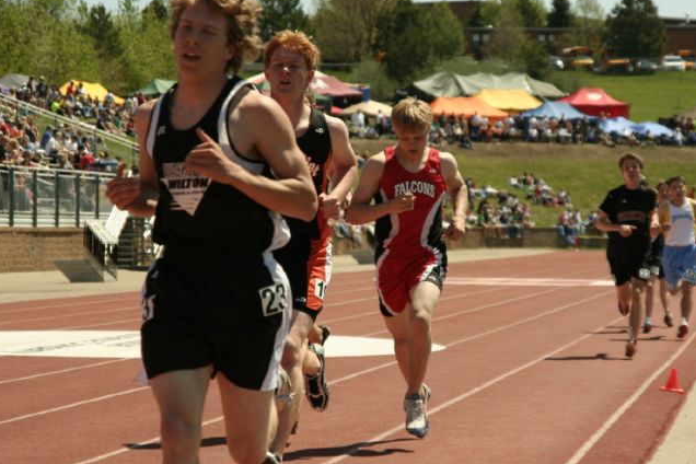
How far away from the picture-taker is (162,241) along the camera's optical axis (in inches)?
186

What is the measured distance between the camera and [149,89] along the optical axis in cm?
4928

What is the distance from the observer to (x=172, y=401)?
4.42 m

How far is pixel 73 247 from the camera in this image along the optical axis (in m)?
29.2

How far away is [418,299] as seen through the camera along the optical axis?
823cm

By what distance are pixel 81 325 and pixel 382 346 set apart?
15.0 feet

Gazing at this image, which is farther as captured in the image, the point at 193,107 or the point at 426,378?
the point at 426,378

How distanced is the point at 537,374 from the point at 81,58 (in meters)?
70.8

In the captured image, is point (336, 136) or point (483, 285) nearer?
point (336, 136)

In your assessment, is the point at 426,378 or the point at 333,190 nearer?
the point at 333,190

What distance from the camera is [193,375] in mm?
4499

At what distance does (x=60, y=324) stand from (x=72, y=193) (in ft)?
39.9

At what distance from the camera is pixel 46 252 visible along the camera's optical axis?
28.3 metres

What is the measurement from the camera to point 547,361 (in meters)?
13.6

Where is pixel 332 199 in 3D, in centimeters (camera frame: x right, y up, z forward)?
(-8, 16, 638)

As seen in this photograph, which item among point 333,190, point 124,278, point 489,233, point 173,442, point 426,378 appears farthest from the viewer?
point 489,233

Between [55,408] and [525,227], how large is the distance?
45439mm

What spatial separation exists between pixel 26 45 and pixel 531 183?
29.8 meters

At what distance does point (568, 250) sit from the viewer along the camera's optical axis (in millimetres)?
52053

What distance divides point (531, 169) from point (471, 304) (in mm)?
42636

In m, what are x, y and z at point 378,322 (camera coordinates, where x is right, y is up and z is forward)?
(0.43, -1.28, 18.26)

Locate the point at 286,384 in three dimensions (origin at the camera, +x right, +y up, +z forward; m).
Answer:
(-0.32, -0.78, 6.62)

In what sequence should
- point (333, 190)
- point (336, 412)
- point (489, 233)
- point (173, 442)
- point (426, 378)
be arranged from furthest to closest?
point (489, 233) → point (426, 378) → point (336, 412) → point (333, 190) → point (173, 442)
